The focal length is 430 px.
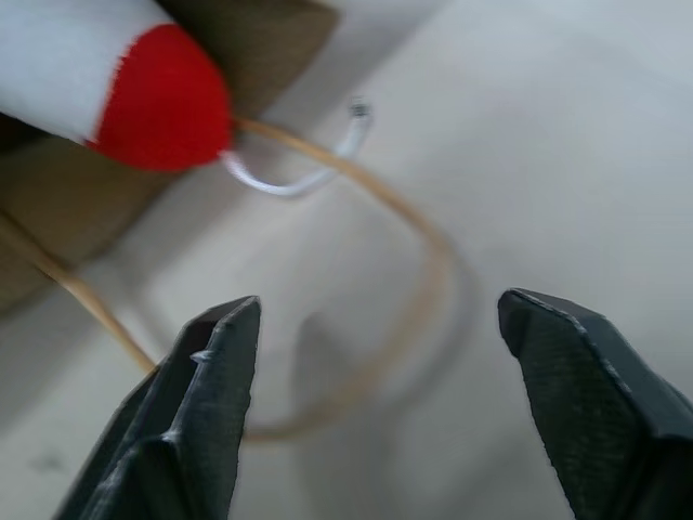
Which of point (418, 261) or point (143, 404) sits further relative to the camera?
point (418, 261)

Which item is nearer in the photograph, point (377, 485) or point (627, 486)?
point (627, 486)

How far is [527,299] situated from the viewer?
0.090m

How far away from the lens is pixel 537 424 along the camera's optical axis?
0.273ft

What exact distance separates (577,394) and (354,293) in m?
0.062

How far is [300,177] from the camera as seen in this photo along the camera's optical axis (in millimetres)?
138

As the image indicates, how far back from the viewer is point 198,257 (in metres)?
0.133

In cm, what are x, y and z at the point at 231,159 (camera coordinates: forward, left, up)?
(14.4, 3.7, 3.4)

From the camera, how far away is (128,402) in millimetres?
64

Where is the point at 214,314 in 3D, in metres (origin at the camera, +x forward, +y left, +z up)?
(0.082, 0.024, -0.011)

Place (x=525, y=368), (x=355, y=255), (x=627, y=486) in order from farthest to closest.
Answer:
(x=355, y=255) > (x=525, y=368) > (x=627, y=486)

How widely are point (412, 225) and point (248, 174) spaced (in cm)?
5.7

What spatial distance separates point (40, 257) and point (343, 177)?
10.0cm

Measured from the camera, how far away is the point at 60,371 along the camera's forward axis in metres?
0.120

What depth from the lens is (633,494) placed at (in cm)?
6.1

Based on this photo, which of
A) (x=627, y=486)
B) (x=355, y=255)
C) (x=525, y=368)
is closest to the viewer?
(x=627, y=486)

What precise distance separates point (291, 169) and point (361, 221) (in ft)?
0.100

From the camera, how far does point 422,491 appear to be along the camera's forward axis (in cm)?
9.4

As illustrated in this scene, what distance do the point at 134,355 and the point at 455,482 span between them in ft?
0.296

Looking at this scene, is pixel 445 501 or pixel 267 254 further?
pixel 267 254

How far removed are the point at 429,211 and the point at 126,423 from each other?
0.311ft

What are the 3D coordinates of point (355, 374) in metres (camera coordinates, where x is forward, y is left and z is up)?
(0.109, -0.004, -0.029)

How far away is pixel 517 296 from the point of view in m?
0.092
